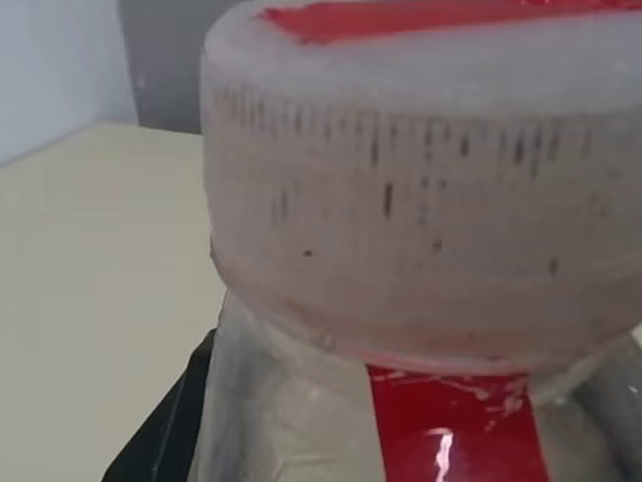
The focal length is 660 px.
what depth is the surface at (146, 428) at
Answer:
7.1 centimetres
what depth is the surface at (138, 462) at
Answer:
6.8 centimetres
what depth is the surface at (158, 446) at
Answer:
6.8 centimetres
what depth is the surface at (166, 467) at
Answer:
6.6 centimetres
